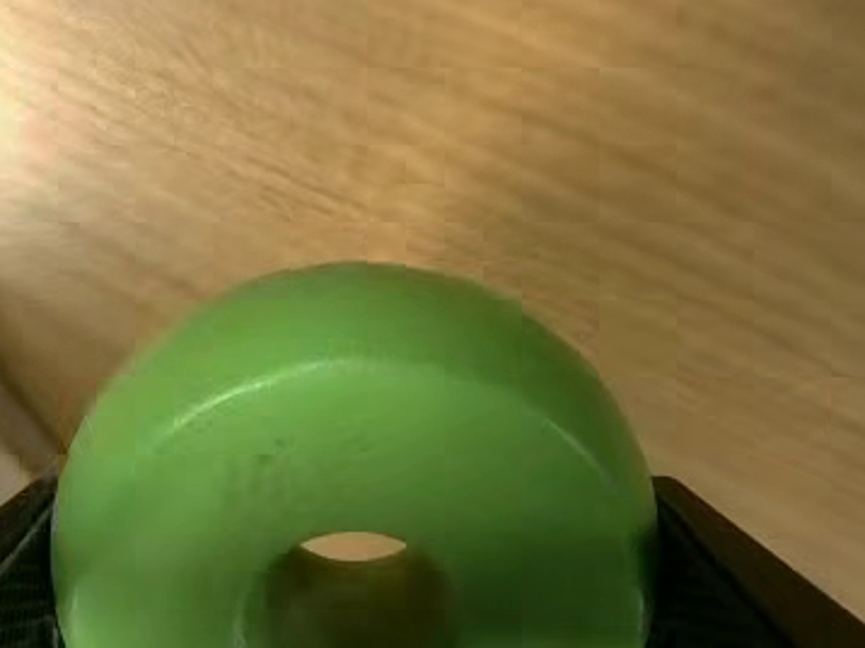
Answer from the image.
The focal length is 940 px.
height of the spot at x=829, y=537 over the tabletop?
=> Its height is 0.0 cm.
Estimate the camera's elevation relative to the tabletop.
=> It's 17.4 cm up.
